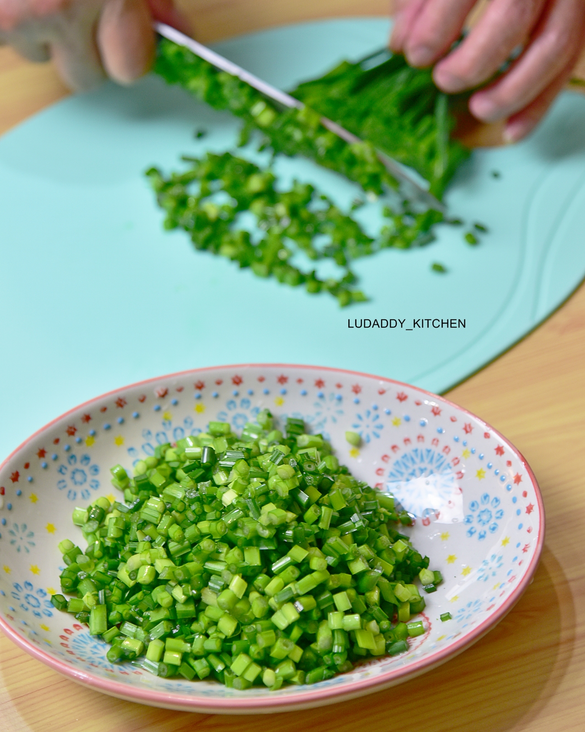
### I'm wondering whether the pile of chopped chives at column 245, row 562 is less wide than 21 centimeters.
yes

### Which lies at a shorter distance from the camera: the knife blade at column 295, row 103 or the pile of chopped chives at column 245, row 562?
pile of chopped chives

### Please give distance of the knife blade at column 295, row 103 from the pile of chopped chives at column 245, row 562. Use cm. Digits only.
25.6

